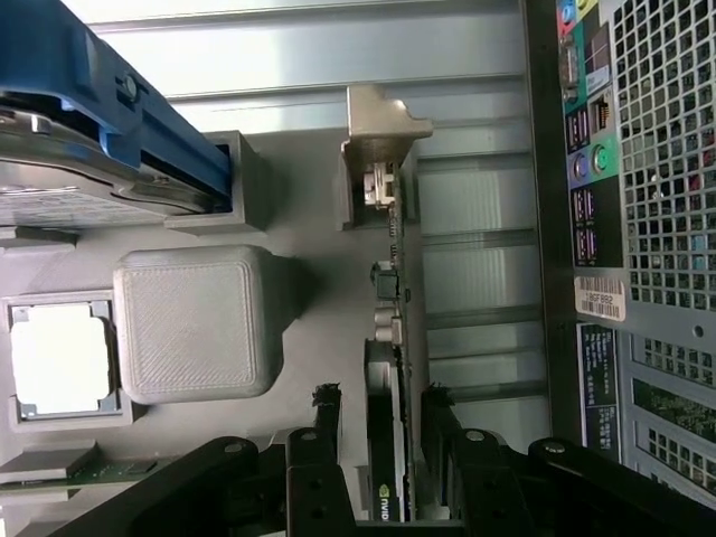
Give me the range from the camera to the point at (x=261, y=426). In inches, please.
I'd say 8.7in.
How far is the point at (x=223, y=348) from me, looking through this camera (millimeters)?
Maybe 79mm.
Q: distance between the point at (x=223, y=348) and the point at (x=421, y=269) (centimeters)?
roughly 15.7cm
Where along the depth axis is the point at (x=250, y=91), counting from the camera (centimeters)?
About 22.2cm.
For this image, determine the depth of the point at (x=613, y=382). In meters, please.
Approximately 0.213m.
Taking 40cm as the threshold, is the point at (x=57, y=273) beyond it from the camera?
no
